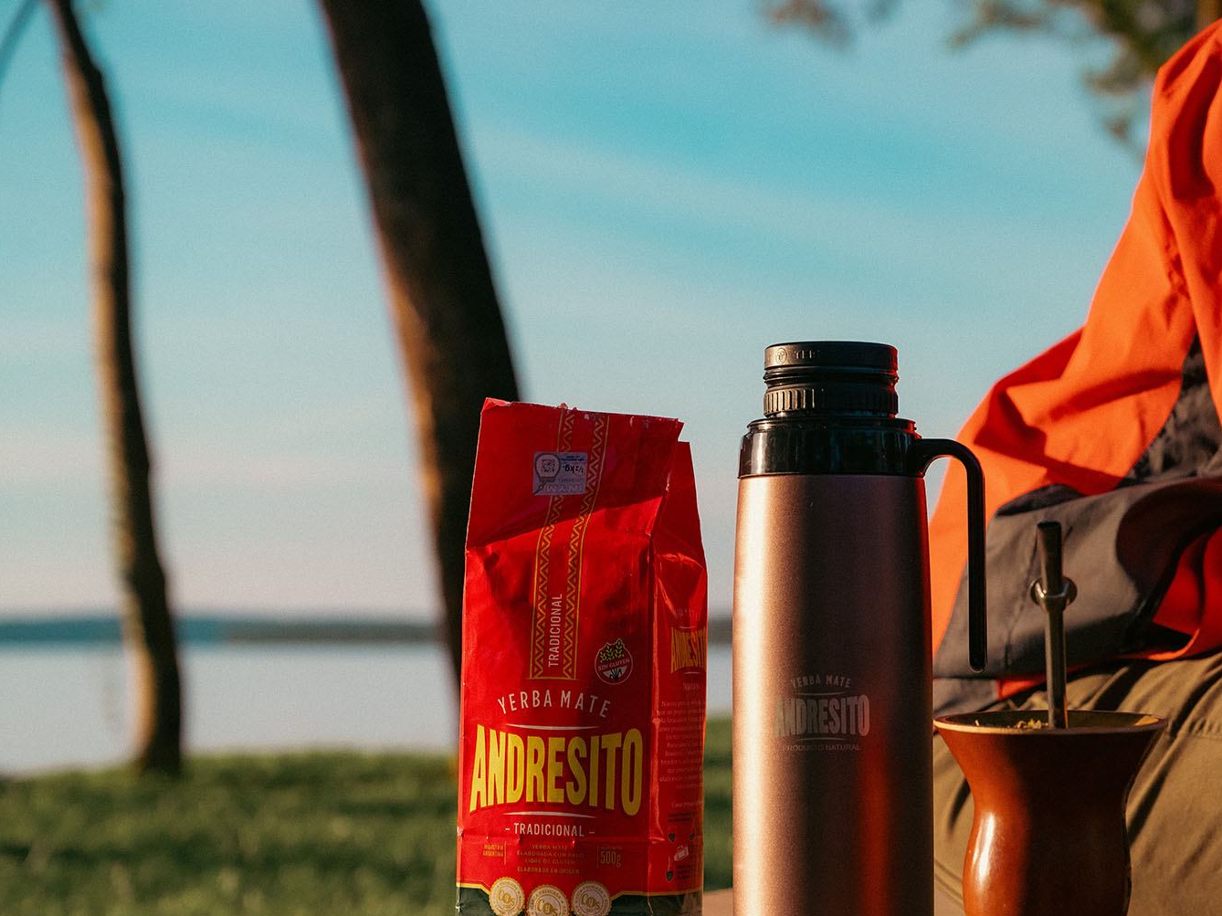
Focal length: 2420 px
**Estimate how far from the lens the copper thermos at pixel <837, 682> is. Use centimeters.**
106.0 centimeters

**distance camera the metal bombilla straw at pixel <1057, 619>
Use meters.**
1.050 meters

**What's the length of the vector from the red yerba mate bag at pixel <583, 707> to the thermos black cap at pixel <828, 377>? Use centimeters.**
18.6 centimeters

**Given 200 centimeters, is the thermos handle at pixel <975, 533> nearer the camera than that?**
yes

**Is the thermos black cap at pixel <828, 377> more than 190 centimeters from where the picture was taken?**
no

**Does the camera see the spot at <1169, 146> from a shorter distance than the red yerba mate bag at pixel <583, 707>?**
no

